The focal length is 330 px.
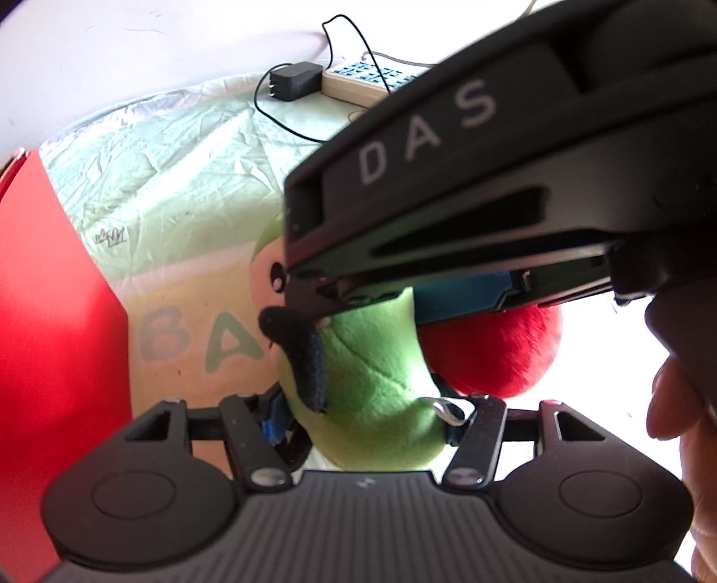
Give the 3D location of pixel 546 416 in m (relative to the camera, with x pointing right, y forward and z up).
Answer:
(0.051, 0.080, -0.033)

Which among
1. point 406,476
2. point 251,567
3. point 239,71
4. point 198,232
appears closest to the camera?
point 251,567

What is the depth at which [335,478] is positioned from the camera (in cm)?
6.0

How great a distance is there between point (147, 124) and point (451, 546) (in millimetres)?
503

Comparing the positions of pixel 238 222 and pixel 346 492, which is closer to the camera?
pixel 346 492

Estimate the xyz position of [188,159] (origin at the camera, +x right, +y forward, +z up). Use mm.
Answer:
(-182, 284, 143)

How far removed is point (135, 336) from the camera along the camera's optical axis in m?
0.183

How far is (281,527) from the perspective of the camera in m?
0.045

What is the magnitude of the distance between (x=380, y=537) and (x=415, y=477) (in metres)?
0.018

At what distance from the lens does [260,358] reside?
0.602 ft

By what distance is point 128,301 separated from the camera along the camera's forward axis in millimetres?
196

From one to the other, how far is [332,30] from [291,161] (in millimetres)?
347

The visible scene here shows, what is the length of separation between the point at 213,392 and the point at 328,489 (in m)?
0.140

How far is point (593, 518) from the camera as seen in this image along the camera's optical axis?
0.130 ft

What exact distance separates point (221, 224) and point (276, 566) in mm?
245

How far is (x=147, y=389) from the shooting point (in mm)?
166

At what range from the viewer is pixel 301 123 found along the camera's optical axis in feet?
1.106

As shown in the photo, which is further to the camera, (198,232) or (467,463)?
(198,232)

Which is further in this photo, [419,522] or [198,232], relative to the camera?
[198,232]

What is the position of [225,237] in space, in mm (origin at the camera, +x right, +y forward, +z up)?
(-105, 231, 46)

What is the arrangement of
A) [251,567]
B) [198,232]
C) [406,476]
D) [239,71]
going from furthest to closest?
[239,71], [198,232], [406,476], [251,567]

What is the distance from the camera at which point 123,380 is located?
0.517 feet

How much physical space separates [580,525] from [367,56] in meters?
0.604
